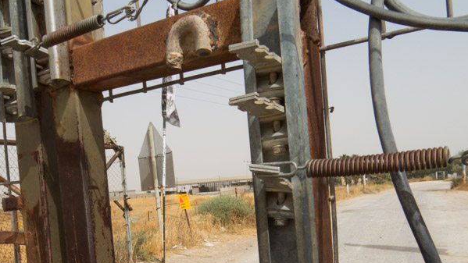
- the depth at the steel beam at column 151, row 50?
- Looking through the camera, the steel beam at column 151, row 50 is about 21.9 inches away.
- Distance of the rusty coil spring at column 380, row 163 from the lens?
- The depth of the rusty coil spring at column 380, row 163 is 16.2 inches.
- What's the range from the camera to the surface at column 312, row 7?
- The camera is separated from the surface at column 312, row 7 by 21.2 inches.
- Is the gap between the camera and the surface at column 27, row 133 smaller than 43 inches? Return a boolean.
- True
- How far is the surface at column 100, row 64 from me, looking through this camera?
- From the lens, the surface at column 100, row 64 is about 23.5 inches away.
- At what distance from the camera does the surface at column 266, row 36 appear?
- In this image, the depth of the surface at column 266, row 36 is roughly 19.4 inches.
